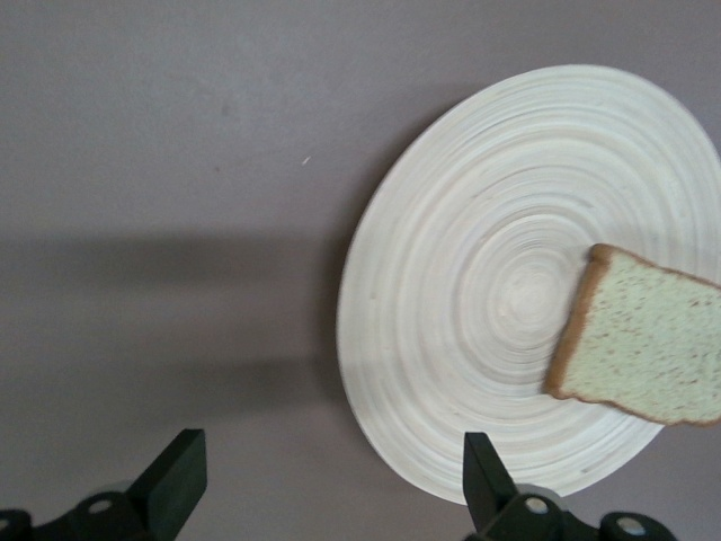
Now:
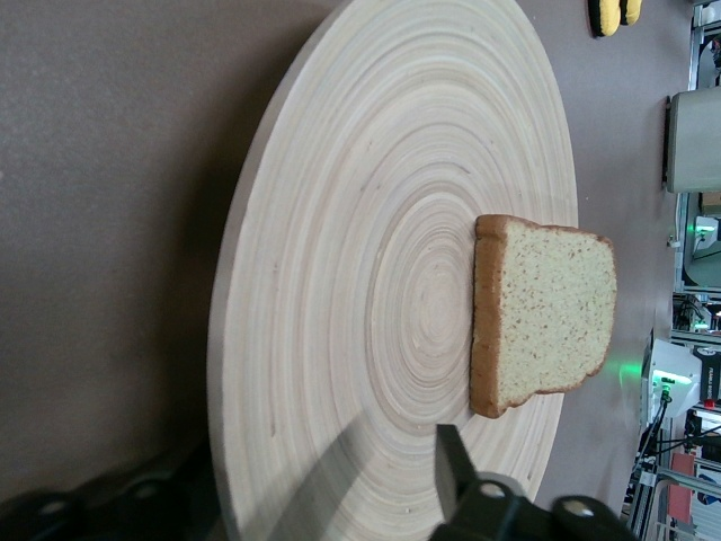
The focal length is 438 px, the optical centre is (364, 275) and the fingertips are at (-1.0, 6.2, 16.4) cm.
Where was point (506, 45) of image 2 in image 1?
[644, 115]
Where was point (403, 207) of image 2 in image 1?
[512, 217]
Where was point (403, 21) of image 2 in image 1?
[524, 102]
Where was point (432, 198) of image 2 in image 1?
[544, 217]
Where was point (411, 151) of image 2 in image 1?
[527, 181]
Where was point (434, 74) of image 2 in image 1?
[557, 133]
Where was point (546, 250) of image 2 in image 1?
[659, 289]
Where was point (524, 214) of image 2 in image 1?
[657, 255]
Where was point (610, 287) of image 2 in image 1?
out of view
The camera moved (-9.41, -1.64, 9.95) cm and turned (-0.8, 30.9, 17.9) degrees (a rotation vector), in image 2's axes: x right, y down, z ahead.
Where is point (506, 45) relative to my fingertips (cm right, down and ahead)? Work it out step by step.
In image 1: (644, 115)
Lens distortion: small
Corrected for the turn = (644, 115) rotated by (0.8, -30.9, -17.9) degrees = (328, 96)
Shift in x = 328 - 506 = -178 px
Pixels from centre = 328 - 364 = -36 px
Depth = (focal length * move right - pixels from centre * move ahead) / shift = (438 * (-9.41) - (-36) * 9.95) / (-178) = (-4121.58 - (-358.2)) / (-178) = -3763.38 / (-178) = 21.1 cm
Right of the camera = (x - centre x) * depth / focal length = (506 - 364) * 21.1 / 438 = 6.8 cm
Down from the camera = (y - centre y) * depth / focal length = (45 - 275) * 21.1 / 438 = -11.1 cm
Offset = (right, down, depth) - fingertips = (6.8, -11.1, 21.1) - (-1.0, 6.2, 16.4) = (7.8, -17.3, 4.7) cm
Between the fingers? no
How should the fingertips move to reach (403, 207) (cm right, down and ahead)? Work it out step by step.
In image 1: (512, 217)
Lens distortion: small
Corrected for the turn = (512, 217) rotated by (0.8, -30.9, -17.9) degrees = (247, 207)
Shift in x = 247 - 403 = -156 px
Pixels from centre = 247 - 364 = -117 px
Depth = (focal length * move right - pixels from centre * move ahead) / shift = (438 * (-9.41) - (-117) * 9.95) / (-156) = (-4121.58 - (-1164.15)) / (-156) = -2957.43 / (-156) = 19.0 cm
Right of the camera = (x - centre x) * depth / focal length = (403 - 364) * 19.0 / 438 = 1.7 cm
Down from the camera = (y - centre y) * depth / focal length = (207 - 275) * 19.0 / 438 = -2.9 cm
Offset = (right, down, depth) - fingertips = (1.7, -2.9, 19.0) - (-1.0, 6.2, 16.4) = (2.7, -9.1, 2.6) cm
Between the fingers? no
